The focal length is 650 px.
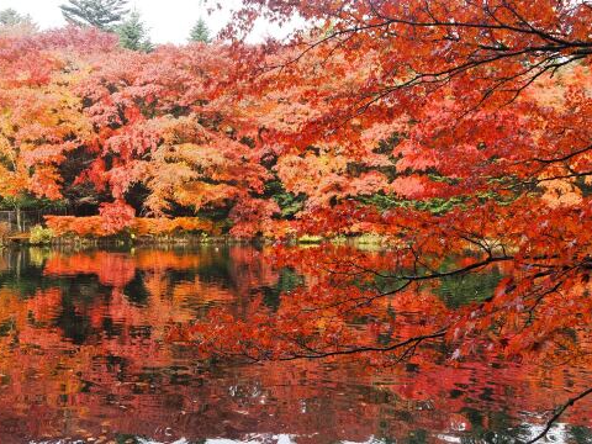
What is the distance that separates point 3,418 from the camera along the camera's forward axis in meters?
5.33

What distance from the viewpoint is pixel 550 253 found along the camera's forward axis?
3.70m

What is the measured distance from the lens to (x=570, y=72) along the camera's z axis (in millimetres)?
28774

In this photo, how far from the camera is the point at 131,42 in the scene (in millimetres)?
36544

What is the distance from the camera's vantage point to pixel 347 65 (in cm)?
2354

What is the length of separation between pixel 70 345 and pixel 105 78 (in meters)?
19.9

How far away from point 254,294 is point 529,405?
292 inches

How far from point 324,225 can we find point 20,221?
23824mm

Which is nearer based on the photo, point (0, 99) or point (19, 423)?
point (19, 423)

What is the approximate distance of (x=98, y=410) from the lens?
563 cm

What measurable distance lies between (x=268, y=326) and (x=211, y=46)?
911 inches

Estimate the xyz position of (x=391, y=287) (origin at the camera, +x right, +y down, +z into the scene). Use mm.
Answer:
(2031, 1407, 14042)

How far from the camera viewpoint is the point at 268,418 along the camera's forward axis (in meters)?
5.59

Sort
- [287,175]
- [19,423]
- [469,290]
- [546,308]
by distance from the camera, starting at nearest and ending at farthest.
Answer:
1. [546,308]
2. [19,423]
3. [469,290]
4. [287,175]

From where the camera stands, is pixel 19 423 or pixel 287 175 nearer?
pixel 19 423

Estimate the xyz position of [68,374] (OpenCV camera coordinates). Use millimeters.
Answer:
(-2396, 1605, 6738)

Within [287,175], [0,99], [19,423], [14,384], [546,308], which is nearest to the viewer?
[546,308]

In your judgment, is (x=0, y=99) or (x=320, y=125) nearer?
(x=320, y=125)

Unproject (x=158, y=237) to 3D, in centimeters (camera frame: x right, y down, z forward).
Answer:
(-579, 65, 2714)

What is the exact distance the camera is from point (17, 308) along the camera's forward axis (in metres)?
10.7

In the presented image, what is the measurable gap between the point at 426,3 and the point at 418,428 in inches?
132

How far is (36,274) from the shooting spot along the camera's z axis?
1567 centimetres

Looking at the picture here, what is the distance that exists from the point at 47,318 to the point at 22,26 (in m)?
35.3
